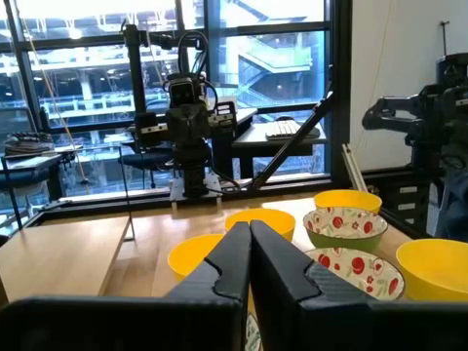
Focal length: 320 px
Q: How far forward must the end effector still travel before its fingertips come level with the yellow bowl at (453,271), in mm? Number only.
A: 229
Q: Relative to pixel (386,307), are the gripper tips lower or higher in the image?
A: higher
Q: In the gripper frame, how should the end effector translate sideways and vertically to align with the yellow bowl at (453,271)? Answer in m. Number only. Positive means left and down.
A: [-0.280, 0.185]
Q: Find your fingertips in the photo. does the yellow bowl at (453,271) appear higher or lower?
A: lower
